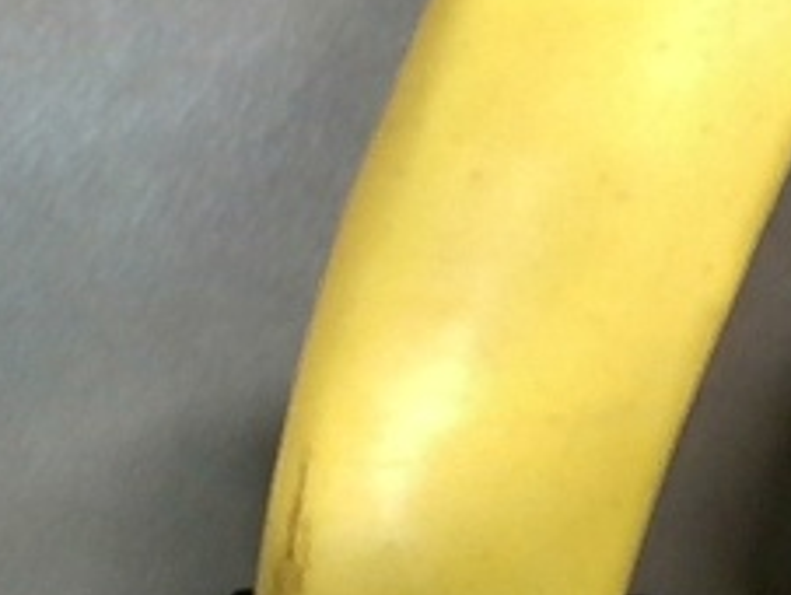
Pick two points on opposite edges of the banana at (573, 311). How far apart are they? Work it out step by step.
Physical size: about 3.3 cm
Edge pixels: (339, 241), (707, 352)
Size in the image = sqrt((707 - 339)^2 + (352 - 241)^2) = 384 px
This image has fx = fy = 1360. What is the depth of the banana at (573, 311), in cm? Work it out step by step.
Distance = focal length * physical size / size in the image = 1360 * 3.3 / 384 = 11.7 cm
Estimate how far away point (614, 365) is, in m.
0.11
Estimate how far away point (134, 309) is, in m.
0.16
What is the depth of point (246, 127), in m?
0.15
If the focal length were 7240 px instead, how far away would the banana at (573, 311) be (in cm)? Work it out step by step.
Distance = focal length * physical size / size in the image = 7240 * 3.3 / 384 = 62.2 cm
